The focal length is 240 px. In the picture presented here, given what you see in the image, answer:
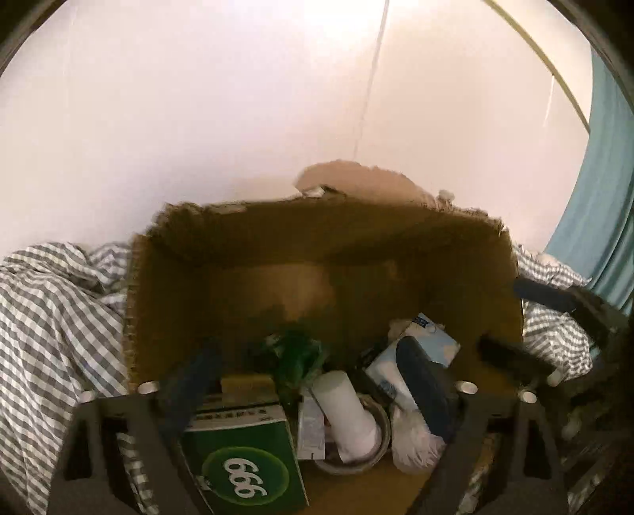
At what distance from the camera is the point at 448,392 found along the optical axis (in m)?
0.065

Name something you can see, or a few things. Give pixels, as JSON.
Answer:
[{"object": "cardboard box", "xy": [167, 301]}]

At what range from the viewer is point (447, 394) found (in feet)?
0.211
